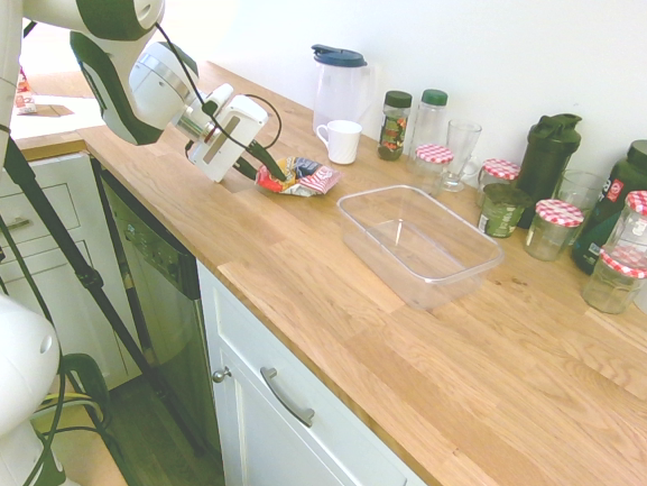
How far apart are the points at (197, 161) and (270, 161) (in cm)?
15.6
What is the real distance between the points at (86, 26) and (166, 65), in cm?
18.9
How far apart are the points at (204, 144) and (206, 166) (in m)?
0.053
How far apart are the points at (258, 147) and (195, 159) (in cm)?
14.2
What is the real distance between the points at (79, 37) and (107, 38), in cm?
3.4
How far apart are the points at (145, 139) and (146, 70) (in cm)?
10.8
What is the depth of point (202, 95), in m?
0.821
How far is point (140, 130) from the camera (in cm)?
70.2
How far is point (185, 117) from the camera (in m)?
0.811
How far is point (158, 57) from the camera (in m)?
0.700
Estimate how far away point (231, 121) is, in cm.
83.1
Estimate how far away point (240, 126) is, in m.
0.831
